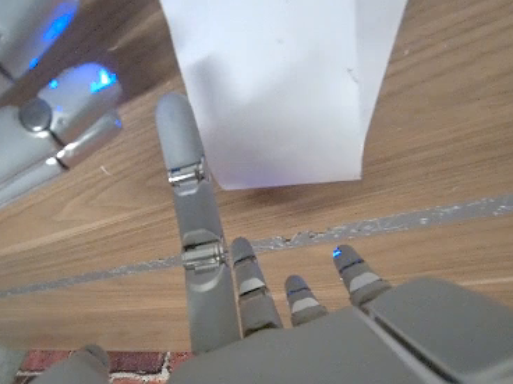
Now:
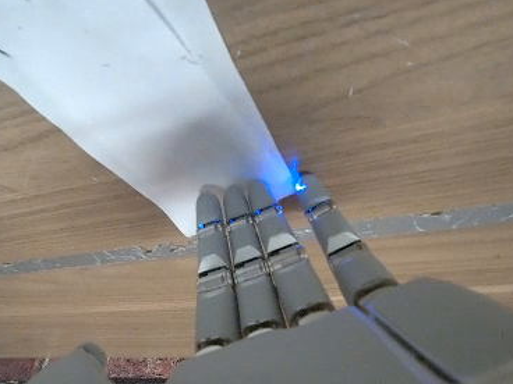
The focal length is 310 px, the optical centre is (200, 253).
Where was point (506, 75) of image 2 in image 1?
out of view
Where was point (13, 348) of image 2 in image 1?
[142, 341]
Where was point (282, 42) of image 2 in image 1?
[449, 37]
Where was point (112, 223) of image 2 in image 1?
[260, 215]
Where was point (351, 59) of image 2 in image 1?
out of view
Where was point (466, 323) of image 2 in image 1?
on the gripper
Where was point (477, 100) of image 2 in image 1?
out of view
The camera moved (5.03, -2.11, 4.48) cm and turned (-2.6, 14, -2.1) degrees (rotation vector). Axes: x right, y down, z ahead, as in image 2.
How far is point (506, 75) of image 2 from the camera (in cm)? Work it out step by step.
Match in image 1: out of view, so can't triangulate
Depth ≈ 12.5 cm
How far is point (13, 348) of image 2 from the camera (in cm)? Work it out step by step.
Match in image 1: (142, 341)
Lens distortion: small, but non-square pixels can throw off triangulation
Depth ≈ 50.6 cm
